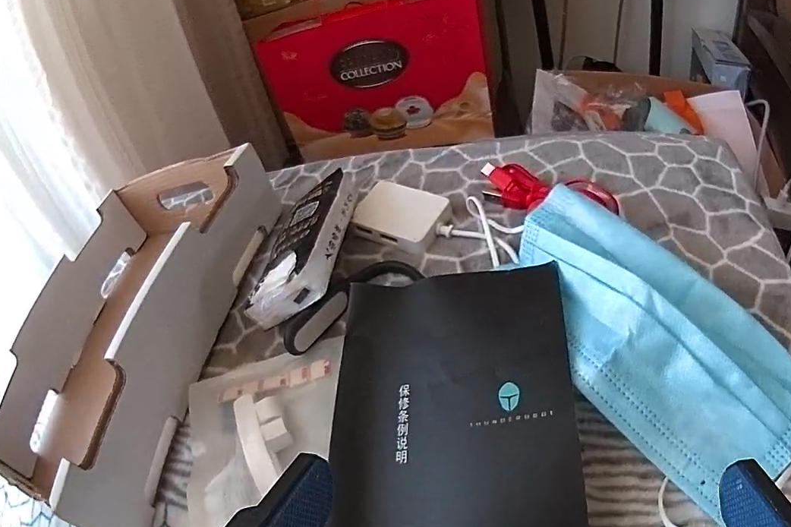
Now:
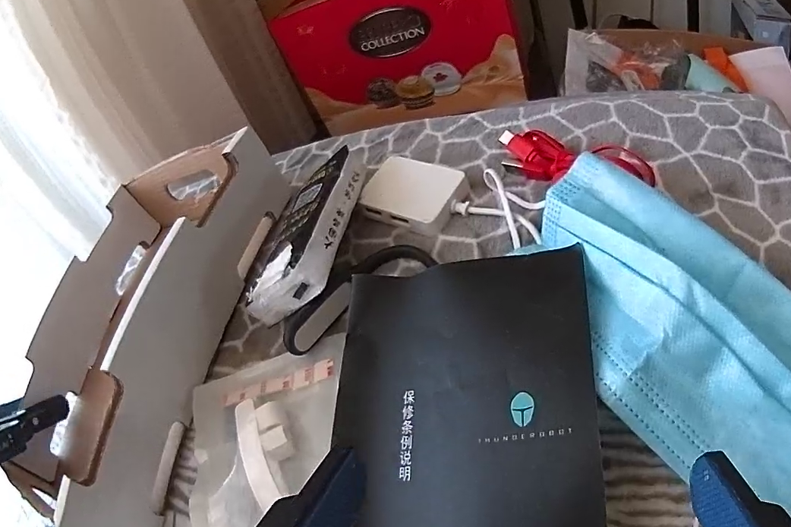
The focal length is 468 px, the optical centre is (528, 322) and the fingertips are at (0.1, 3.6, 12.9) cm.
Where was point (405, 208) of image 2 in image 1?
[395, 227]
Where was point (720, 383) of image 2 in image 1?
[677, 375]
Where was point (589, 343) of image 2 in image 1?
[565, 343]
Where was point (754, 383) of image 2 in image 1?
[705, 373]
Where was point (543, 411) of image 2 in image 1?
[528, 398]
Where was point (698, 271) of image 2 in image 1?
[657, 284]
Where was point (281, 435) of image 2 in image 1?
[280, 426]
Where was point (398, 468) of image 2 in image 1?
[395, 452]
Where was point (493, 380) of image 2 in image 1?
[482, 373]
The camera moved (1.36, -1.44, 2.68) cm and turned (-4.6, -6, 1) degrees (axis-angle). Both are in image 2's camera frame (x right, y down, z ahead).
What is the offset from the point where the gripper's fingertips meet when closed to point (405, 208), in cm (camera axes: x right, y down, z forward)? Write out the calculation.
Same point in image 1: (395, 227)
Lens distortion: small
Corrected for the turn = (395, 227) rotated by (4.6, 6, -1) degrees = (443, 192)
Parallax in x = 443 − 405 = 38 px
Pixels from centre = 443 − 528 = -85 px
Depth = (focal length × move right − pixels from centre × move ahead) ÷ parallax = (468 × 1.36 − (-85) × 2.68) ÷ 38 = (636.48 − (-227.8)) ÷ 38 = 864.28 ÷ 38 = 22.7 cm
Right of the camera ≈ -6.2 cm
Down from the camera ≈ -5.8 cm
Offset = (right, down, depth) − fingertips = (-6.2, -5.8, 22.7) − (0.1, 3.6, 12.9) = (-6.3, -9.4, 9.8) cm
Would closing now pinch that exact spot? no
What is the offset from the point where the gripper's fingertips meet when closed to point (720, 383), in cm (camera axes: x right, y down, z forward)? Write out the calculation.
Same point in image 1: (677, 375)
Lens distortion: small
Corrected for the turn = (677, 375) rotated by (4.6, 6, -1) degrees = (733, 335)
Parallax in y = 335 − 383 = -48 px
Pixels from centre = 335 − 322 = 13 px
Depth = (focal length × move down − pixels from centre × move ahead) ÷ parallax = (468 × (-1.44) − 13 × 2.68) ÷ (-48) = (-673.92 − 34.84) ÷ (-48) = -708.76 ÷ (-48) = 14.8 cm
Right of the camera ≈ 6.5 cm
Down from the camera ≈ 2.1 cm
Offset = (right, down, depth) − fingertips = (6.5, 2.1, 14.8) − (0.1, 3.6, 12.9) = (6.4, -1.5, 1.9) cm
Would closing now pinch that exact spot? no
